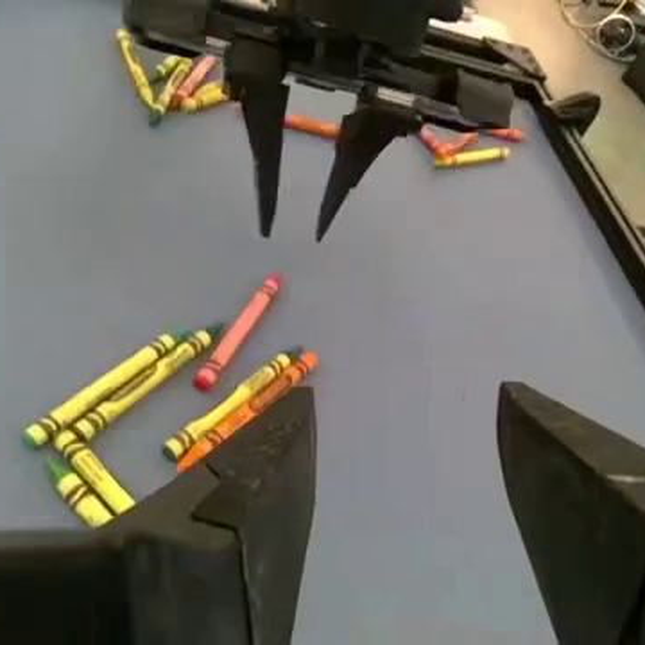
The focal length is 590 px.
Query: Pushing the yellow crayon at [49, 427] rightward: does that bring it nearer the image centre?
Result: yes
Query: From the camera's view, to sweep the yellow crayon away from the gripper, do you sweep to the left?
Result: yes
